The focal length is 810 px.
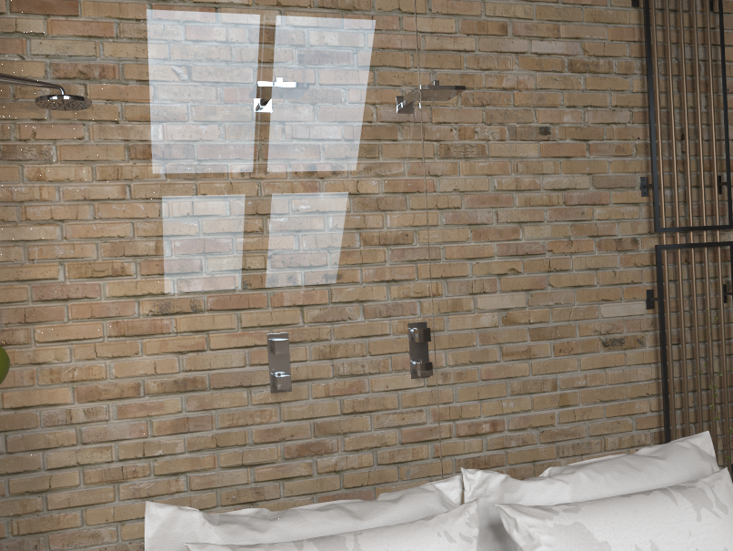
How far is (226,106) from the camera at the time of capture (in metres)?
2.30

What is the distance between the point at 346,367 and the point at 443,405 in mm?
332

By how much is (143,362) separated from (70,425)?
25cm

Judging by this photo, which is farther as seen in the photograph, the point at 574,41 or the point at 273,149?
the point at 574,41

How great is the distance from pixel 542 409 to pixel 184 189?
4.25 feet

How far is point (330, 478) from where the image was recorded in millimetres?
2359

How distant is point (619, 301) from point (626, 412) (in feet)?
1.22

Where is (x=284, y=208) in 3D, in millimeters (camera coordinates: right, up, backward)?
(-236, 193, -2339)

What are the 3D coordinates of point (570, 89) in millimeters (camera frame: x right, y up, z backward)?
(663, 601, -2619)

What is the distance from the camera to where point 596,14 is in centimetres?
265

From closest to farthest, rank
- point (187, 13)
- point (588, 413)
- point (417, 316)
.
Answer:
point (187, 13) → point (417, 316) → point (588, 413)

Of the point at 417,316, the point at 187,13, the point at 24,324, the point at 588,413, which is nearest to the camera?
the point at 24,324

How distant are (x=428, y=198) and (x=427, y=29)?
1.68 feet

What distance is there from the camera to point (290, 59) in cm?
235

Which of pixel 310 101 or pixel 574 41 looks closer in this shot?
pixel 310 101

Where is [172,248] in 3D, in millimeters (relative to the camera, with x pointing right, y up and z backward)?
(-535, 75, -2247)

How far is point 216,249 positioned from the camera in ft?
7.48

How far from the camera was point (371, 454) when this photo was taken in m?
2.40

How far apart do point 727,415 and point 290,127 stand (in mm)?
1791

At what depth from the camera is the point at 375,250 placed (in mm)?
2415

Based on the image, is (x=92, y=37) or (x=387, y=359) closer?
(x=92, y=37)

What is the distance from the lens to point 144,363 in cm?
222

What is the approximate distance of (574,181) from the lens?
2616 mm
